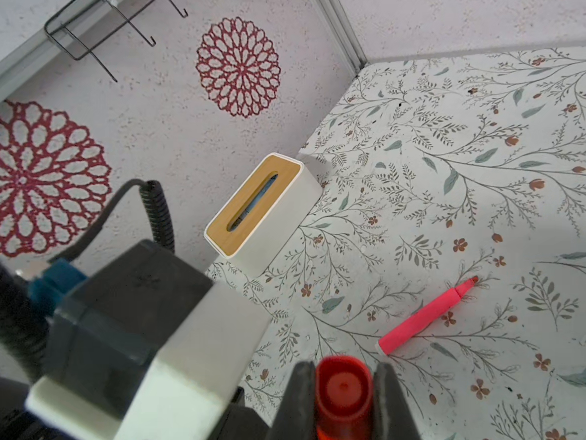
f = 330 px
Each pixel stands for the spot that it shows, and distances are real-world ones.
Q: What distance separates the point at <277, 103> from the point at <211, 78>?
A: 14 centimeters
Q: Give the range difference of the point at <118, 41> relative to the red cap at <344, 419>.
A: 47 centimeters
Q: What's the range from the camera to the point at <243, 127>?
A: 69 centimeters
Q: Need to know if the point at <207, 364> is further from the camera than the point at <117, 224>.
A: no
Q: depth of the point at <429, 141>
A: 47 centimeters
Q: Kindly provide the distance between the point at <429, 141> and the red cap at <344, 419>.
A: 46 centimeters
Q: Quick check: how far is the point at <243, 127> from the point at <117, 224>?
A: 27 centimeters
